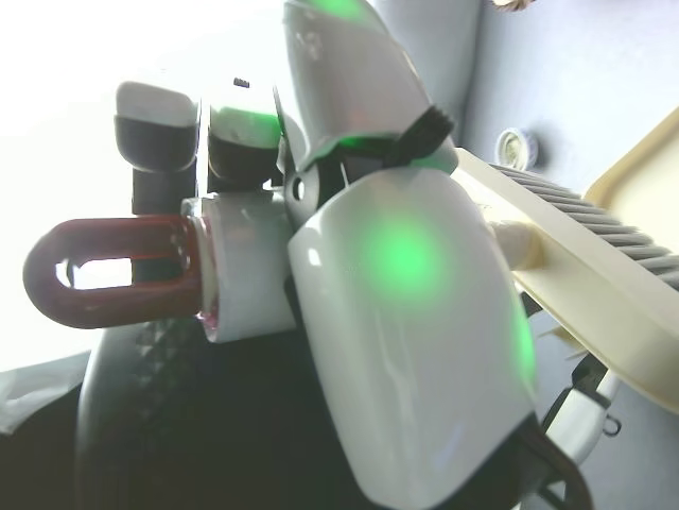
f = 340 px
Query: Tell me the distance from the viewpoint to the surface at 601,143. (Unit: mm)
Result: Somewhere near 235 mm.
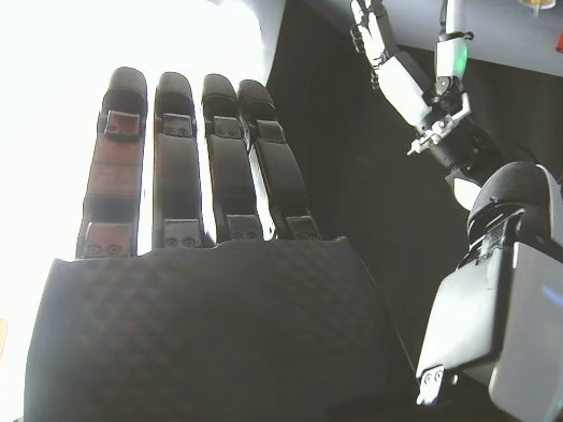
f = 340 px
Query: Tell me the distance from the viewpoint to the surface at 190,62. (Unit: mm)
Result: Somewhere near 541 mm.
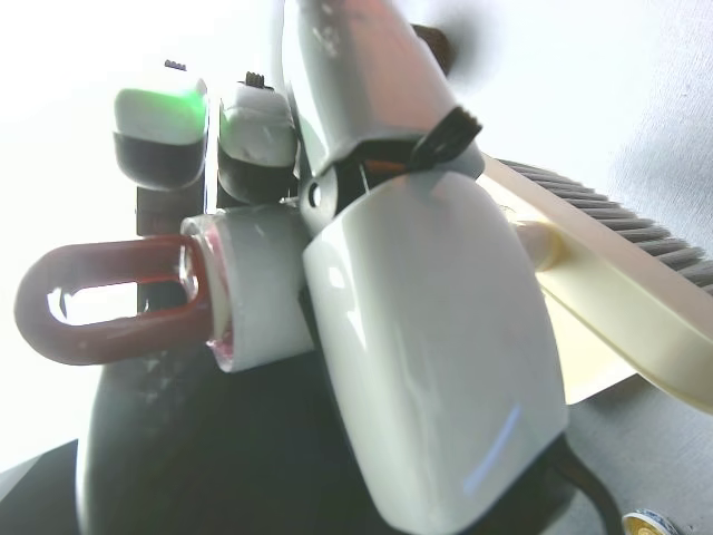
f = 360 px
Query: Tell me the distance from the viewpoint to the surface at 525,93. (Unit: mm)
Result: Somewhere near 253 mm.
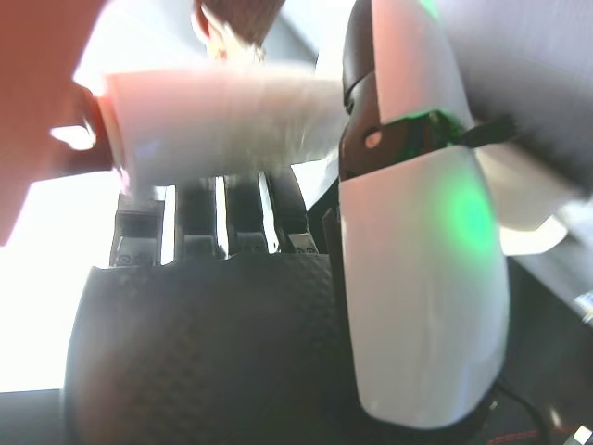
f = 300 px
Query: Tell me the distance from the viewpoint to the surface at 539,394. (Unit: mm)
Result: Somewhere near 557 mm.
